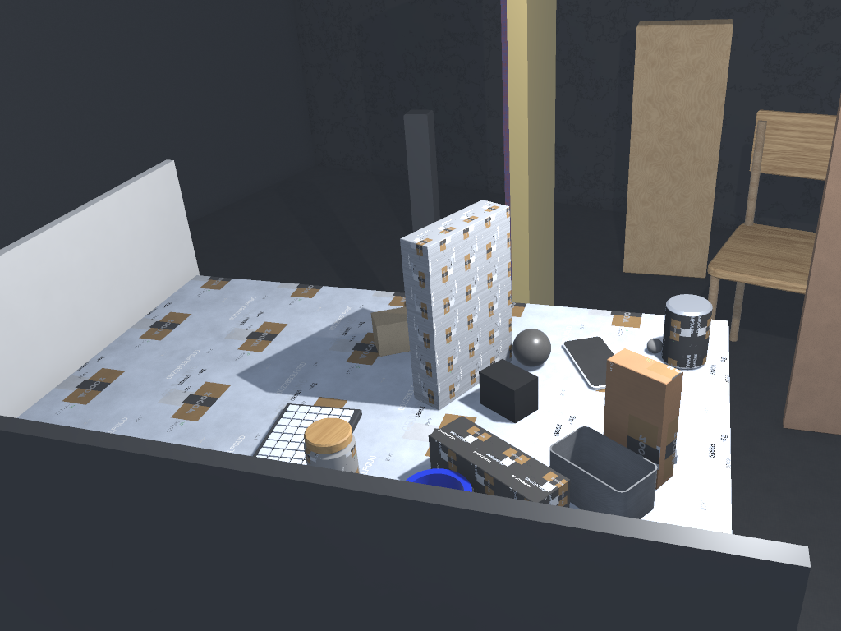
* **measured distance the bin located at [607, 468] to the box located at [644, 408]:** 0.4 feet
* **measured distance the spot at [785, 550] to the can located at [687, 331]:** 2.6 feet
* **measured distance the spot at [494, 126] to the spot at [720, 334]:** 10.1 feet
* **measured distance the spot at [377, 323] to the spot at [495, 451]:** 1.4 feet
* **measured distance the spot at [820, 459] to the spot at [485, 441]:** 5.5 feet
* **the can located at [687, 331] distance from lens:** 4.3 feet
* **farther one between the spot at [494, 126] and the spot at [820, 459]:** the spot at [494, 126]
